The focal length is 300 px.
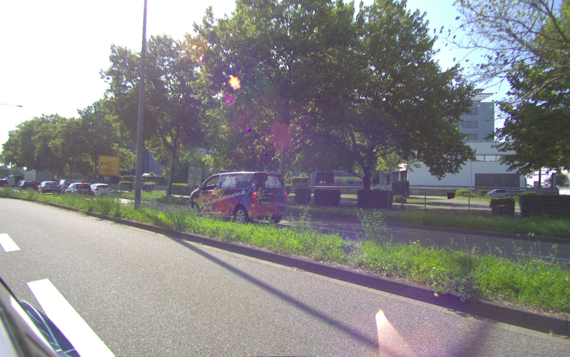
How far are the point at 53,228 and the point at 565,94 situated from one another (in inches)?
924

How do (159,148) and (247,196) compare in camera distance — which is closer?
(247,196)

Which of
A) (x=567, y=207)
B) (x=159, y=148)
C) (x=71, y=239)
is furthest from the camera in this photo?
(x=159, y=148)

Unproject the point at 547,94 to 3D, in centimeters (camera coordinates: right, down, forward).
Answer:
(1361, -409, 1509)

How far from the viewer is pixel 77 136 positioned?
4242 centimetres

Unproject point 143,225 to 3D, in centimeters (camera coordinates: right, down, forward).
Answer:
(-417, 142, 899)

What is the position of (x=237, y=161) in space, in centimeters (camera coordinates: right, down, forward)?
(-540, -188, 3741)

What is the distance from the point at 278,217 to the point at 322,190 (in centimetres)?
1658

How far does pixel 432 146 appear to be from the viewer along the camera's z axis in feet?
73.4

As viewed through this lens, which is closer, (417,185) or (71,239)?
(71,239)

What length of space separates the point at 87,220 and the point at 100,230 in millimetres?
3091

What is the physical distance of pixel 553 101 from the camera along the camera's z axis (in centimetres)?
1744

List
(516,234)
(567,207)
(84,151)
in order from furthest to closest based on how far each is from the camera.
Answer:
(84,151)
(567,207)
(516,234)

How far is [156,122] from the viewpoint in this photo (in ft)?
82.7

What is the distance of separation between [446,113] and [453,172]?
4728mm

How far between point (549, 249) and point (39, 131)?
2728 inches

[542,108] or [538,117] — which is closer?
[538,117]

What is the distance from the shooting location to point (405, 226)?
1151 cm

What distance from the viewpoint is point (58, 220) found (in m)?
11.4

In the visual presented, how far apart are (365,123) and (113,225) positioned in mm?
13392

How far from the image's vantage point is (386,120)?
17785mm

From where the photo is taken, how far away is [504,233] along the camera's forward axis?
30.9ft

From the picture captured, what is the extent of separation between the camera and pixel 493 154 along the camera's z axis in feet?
206
